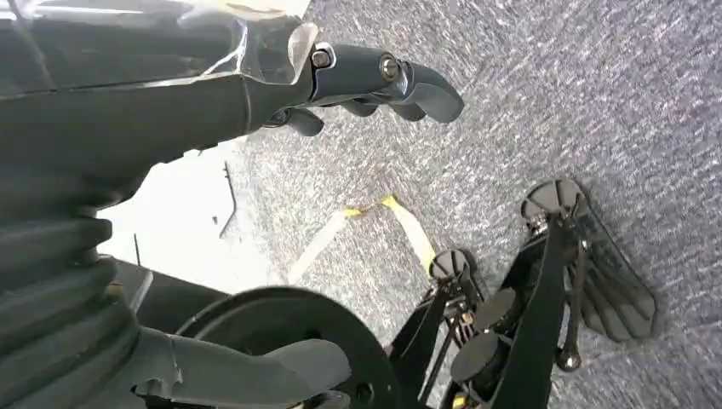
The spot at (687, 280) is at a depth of 46.5 cm.
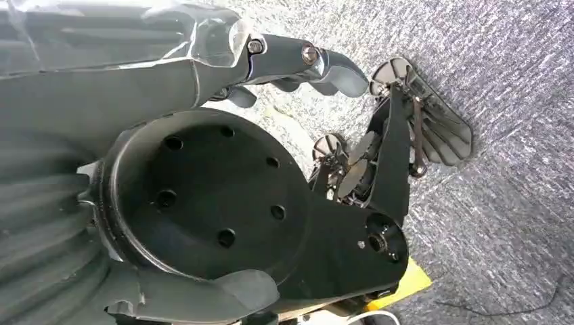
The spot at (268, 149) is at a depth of 18.2 cm.
